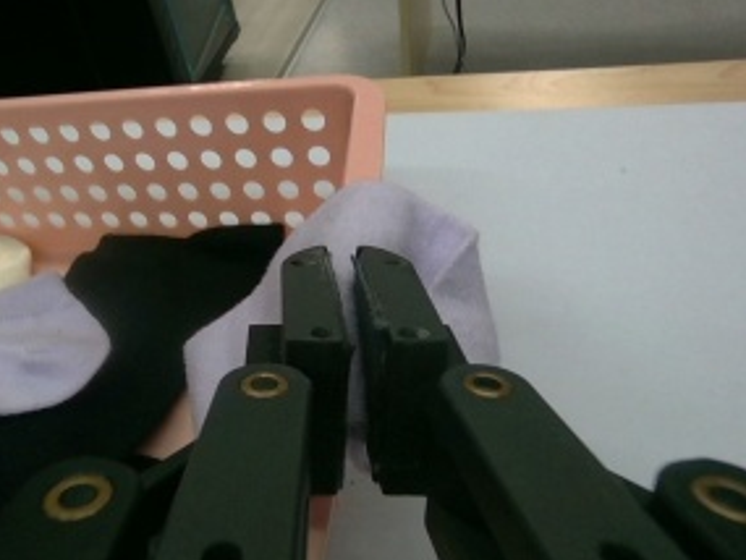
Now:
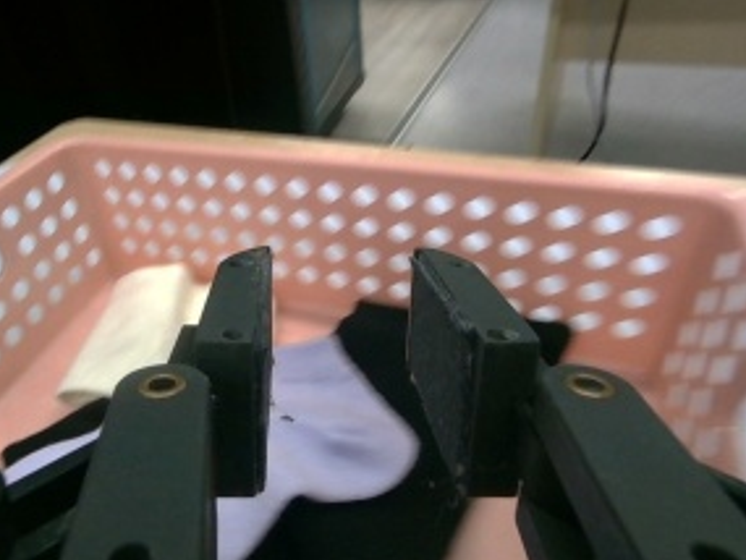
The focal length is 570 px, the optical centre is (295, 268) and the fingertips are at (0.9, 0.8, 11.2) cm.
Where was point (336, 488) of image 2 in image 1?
[15, 401]
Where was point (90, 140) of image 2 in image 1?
out of view
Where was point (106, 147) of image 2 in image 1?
out of view
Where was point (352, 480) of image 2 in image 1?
[35, 392]
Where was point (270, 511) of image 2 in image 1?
out of view
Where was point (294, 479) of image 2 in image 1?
out of view
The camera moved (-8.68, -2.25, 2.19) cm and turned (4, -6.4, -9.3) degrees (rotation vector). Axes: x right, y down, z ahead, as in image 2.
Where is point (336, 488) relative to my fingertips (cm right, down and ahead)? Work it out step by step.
Same point in image 1: (15, 401)
Lens distortion: small
Corrected for the turn = (15, 401) rotated by (-4, 6.4, 9.3) degrees = (66, 395)
Shift in x = 66 − 336 = -270 px
Pixels from centre = 66 − 295 = -229 px
Depth = (focal length × move right − pixels from centre × move ahead) / shift = (570 × (-8.68) − (-229) × 2.19) / (-270) = (-4947.6 − (-501.51)) / (-270) = -4446.09 / (-270) = 16.5 cm
Right of the camera = (x − centre x) × depth / focal length = (336 − 295) × 16.5 / 570 = 1.2 cm
Down from the camera = (y − centre y) × depth / focal length = (488 − 268) × 16.5 / 570 = 6.4 cm
From the fingertips = (right, down, depth) − fingertips = (1.2, 6.4, 16.5) − (0.9, 0.8, 11.2) = (0.3, 5.6, 5.3) cm
Would the fingertips close on that exact spot? no
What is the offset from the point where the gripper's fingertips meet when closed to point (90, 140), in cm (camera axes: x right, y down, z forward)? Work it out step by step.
Same point in image 1: out of view, so can't triangulate
Depth ≈ 27.3 cm
Right of the camera = (x − centre x) × depth / focal length = (90 − 295) × 27.3 / 570 = -9.8 cm
Down from the camera = (y − centre y) × depth / focal length = (140 − 268) × 27.3 / 570 = -6.1 cm
From the fingertips = (right, down, depth) − fingertips = (-9.8, -6.1, 27.3) − (0.9, 0.8, 11.2) = (-10.7, -6.9, 16.1) cm
Would the fingertips close on that exact spot? no
